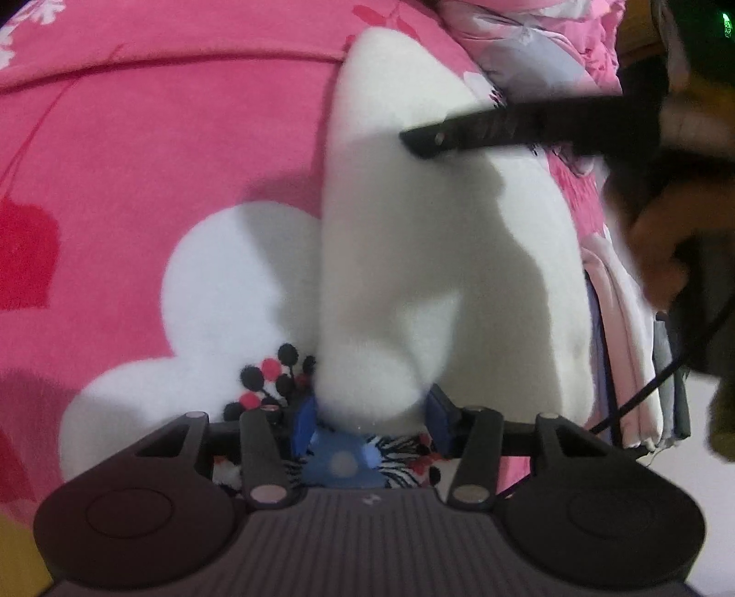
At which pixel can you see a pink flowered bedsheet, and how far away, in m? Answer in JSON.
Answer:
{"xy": [161, 137], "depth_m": 0.116}

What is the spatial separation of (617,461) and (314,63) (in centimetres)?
25.9

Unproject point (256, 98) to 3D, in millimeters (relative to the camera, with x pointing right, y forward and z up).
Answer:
(-62, 151, 118)

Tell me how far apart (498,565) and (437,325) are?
113 millimetres

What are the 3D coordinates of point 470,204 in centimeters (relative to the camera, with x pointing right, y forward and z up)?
(5.4, 17.4, 6.1)

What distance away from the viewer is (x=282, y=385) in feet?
0.445

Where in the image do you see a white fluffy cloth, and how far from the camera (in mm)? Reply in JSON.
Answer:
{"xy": [437, 256], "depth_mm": 156}

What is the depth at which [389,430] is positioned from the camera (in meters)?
0.134

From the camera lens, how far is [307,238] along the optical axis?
0.157 meters

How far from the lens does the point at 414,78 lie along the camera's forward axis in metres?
0.192

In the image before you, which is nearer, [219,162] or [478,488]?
[478,488]

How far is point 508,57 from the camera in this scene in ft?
1.157

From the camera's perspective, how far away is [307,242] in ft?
0.513

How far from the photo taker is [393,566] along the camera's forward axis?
4.3 centimetres

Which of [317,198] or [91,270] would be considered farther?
[317,198]

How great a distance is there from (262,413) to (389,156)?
5.18 inches

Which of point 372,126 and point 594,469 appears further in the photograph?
point 372,126

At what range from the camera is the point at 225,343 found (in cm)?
12.4

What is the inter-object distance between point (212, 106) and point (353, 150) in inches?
3.03
